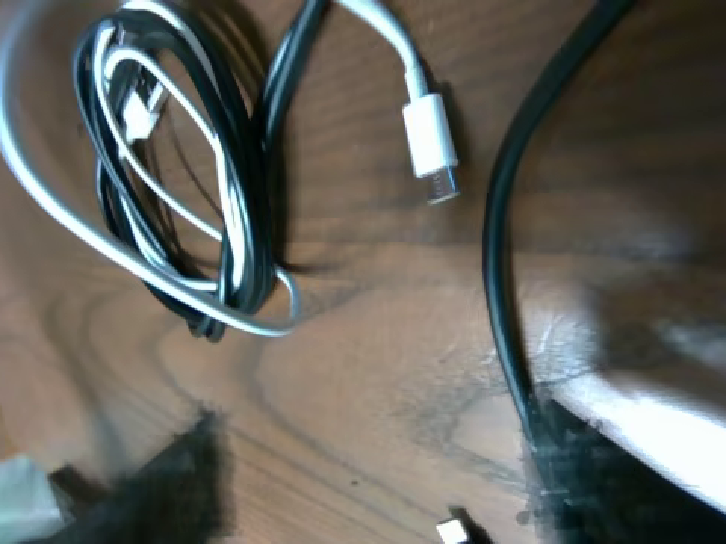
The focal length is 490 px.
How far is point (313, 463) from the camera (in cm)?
19.1
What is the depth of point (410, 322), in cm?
13.7
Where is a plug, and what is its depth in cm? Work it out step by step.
Position in the image: (425, 120)
Edge pixels: (419, 99), (444, 200)
Apparent span = sqrt((444 - 419)**2 + (200 - 99)**2) = 104 px
Physical span ~ 2.4 cm
Distance from the camera = focal length * physical span / apparent span = 490 * 2.4 / 104 = 11.3 cm
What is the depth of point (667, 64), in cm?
8.2
